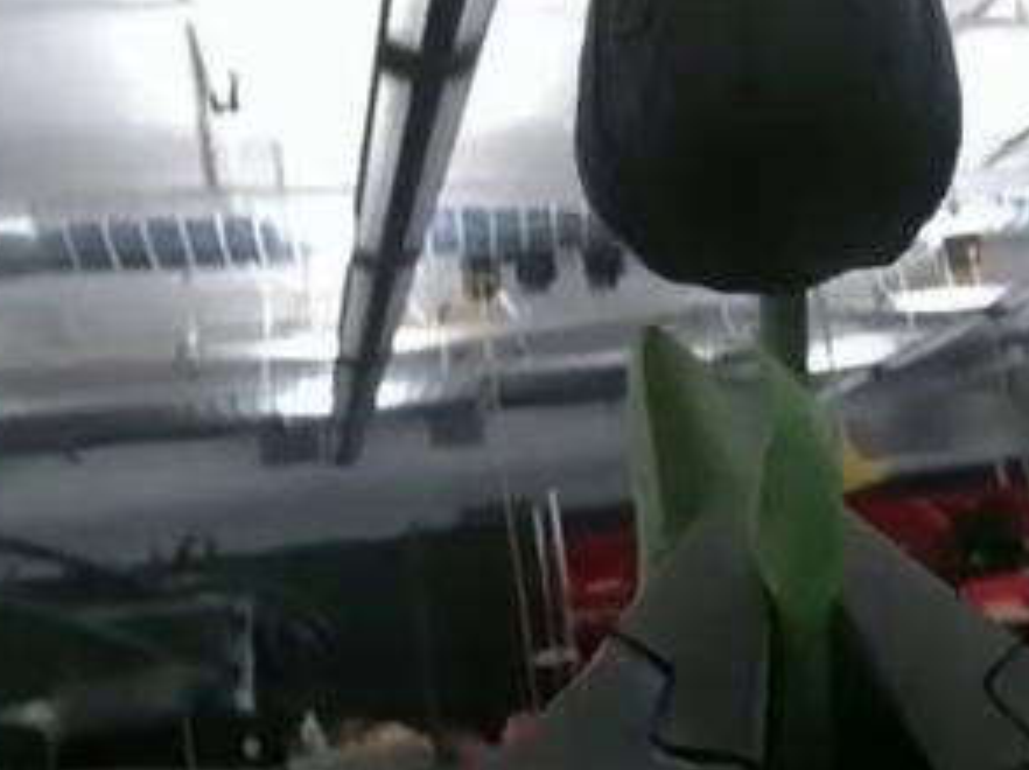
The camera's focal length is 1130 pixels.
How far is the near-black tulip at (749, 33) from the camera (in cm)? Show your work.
Real size ≈ 3.1 cm
Endpoints: (586, 33), (950, 33)
Size in the image = 950 - 586 = 364 px
Distance from the camera = focal length * real size / size in the image = 1130 * 3.1 / 364 = 9.6 cm
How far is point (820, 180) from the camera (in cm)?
9.0
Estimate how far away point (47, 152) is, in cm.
376.6
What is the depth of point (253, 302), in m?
4.406
